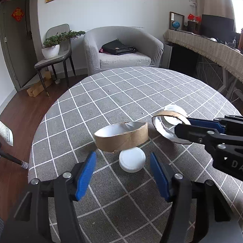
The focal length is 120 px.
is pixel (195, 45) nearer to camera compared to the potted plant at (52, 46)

yes

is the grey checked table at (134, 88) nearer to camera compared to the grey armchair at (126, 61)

yes

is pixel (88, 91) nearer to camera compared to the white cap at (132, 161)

no

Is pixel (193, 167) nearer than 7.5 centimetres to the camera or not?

no

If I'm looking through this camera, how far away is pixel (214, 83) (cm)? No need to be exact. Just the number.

101

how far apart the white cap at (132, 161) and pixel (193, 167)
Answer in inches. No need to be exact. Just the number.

3

